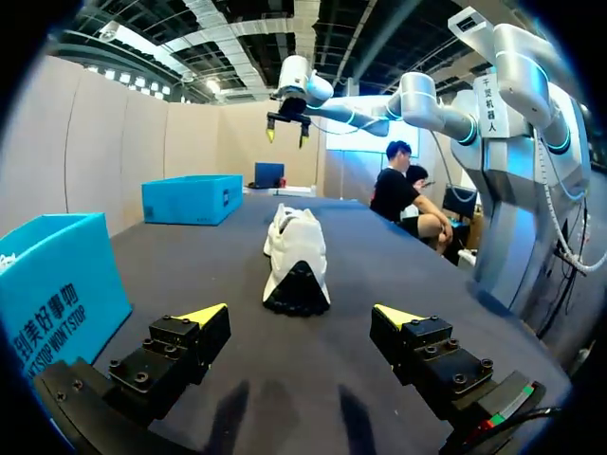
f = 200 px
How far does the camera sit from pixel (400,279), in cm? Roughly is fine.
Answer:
34 centimeters
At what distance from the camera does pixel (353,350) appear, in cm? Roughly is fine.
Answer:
19 centimeters
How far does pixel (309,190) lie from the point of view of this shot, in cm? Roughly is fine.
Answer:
212 centimeters
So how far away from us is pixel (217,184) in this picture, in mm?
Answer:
561 millimeters
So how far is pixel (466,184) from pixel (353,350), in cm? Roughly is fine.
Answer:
334 centimeters
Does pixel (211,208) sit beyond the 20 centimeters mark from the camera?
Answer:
Yes
